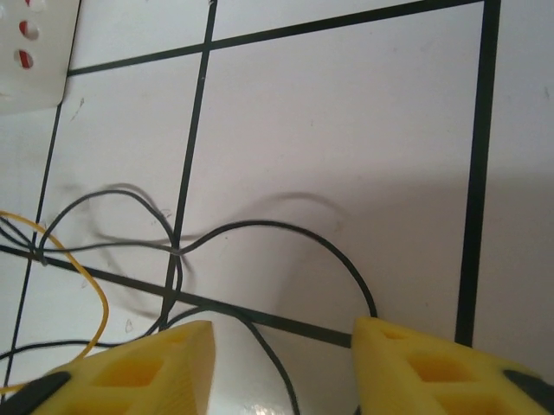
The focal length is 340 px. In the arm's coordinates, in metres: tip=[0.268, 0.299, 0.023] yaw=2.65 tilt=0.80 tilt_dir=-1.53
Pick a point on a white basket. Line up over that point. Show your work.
White basket: pixel (37, 28)
Where the gripper would land: (303, 331)
Offset right in the image ≈ -0.124 m
Offset up in the image ≈ 0.139 m
Image right, in the arm's axes = (cos(yaw), sin(yaw)) = (cos(2.65), sin(2.65)) = (-0.882, 0.472)
Image up, in the arm's axes = (-sin(yaw), cos(yaw)) = (-0.472, -0.882)
Move = offset right · image right + offset up · image up = -0.124 · (-0.882, 0.472) + 0.139 · (-0.472, -0.882) = (0.044, -0.181) m
Goal = tip + move = (0.268, 0.299) + (0.044, -0.181) = (0.312, 0.118) m
Distance to move = √(0.044² + (-0.181)²) = 0.186 m
Lined up before the move (within 0.02 m)? 0.186 ≥ 0.02, so no
